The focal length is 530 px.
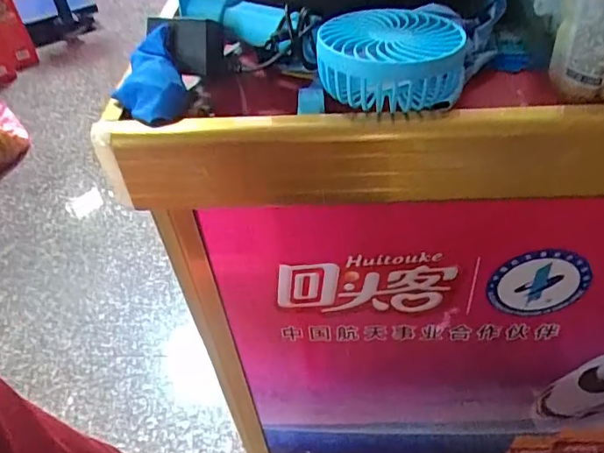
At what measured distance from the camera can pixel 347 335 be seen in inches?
21.09

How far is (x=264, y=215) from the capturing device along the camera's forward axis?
412 millimetres

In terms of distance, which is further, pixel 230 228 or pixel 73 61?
pixel 73 61

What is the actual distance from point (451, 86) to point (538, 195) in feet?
0.339

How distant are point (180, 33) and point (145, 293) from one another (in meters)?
0.809

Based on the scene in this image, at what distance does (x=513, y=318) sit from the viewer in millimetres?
505

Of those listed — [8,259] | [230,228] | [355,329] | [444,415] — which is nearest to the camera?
[230,228]

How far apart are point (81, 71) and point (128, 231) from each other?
0.707 m

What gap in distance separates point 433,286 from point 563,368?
202 millimetres

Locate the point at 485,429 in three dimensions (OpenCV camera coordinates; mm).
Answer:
(232, 257, 657)

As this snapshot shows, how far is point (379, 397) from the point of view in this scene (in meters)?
0.619

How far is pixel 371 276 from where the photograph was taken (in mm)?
473

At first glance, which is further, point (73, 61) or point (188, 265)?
point (73, 61)

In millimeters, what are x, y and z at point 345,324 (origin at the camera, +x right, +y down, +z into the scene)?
(44, 98, 525)

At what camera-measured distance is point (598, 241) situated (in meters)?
0.425

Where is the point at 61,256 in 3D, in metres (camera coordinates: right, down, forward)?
(-0.542, 0.068, 1.222)

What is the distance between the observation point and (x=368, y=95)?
1.203ft

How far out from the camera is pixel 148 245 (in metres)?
1.215

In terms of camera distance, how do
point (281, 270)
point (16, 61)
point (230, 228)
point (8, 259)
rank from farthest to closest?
point (16, 61), point (8, 259), point (281, 270), point (230, 228)

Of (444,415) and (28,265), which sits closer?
(444,415)

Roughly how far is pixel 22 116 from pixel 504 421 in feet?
4.931

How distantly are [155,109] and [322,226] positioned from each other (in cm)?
15.0

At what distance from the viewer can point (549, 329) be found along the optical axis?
0.512m
